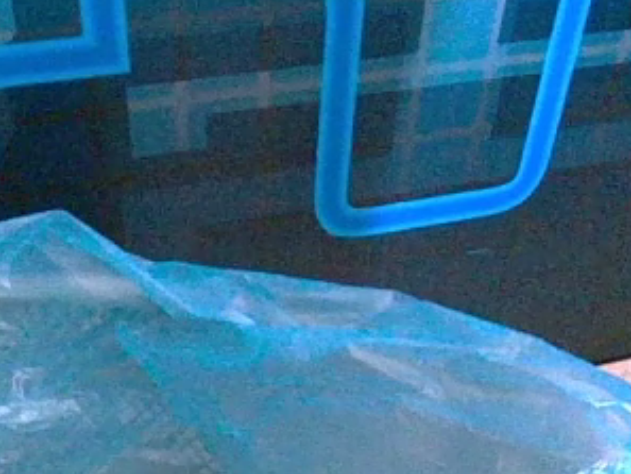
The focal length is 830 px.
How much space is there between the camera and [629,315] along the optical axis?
1.827 ft

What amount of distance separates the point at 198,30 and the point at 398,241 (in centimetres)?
16.4

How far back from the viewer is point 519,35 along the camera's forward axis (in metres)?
0.403

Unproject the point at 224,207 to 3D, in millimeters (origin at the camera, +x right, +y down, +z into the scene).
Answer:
(-44, -14, 397)

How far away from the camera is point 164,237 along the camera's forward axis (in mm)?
394

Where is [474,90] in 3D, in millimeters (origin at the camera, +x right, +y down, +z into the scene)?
(76, -69, 412)

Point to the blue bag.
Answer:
(209,417)

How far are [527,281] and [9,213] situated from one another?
0.986 feet

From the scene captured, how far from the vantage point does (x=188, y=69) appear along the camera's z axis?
1.157 ft

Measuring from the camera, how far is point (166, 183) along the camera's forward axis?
0.379m

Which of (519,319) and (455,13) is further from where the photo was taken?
(519,319)

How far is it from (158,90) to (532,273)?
0.258 metres

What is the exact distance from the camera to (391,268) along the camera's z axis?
45.7 cm

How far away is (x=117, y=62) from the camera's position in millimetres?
339

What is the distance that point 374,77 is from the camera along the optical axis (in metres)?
0.388

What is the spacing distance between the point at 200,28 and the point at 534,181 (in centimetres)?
20.8
